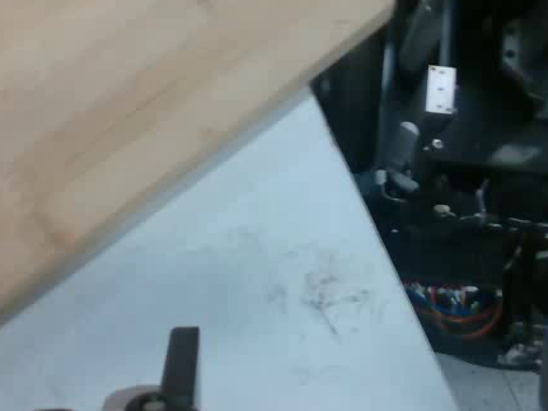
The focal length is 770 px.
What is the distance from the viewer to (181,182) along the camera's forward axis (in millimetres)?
333

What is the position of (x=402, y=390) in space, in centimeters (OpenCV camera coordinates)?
(5.2, 7.6, 31.8)

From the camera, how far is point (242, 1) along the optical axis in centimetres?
33.6

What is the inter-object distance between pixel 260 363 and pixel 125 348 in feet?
0.184

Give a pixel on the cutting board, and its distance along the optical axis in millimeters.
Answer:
(59, 87), 333 millimeters

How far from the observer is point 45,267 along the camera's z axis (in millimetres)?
317

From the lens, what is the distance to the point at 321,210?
335 millimetres

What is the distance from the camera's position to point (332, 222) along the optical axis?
0.334 meters

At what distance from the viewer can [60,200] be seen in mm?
322

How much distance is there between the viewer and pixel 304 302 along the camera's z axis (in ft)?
1.065

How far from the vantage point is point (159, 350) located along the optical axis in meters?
0.317

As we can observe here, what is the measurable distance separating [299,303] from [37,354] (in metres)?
0.110

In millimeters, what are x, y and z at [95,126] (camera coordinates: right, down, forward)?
(-77, -34, 328)

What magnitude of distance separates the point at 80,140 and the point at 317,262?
0.114 m
